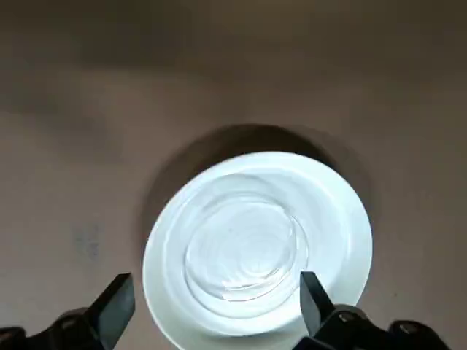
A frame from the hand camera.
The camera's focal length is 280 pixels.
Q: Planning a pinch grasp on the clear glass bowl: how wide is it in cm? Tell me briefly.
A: About 10.0 centimeters, judging by the image.
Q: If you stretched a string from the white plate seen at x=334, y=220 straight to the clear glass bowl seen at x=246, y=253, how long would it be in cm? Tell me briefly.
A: Around 7.9 centimeters.
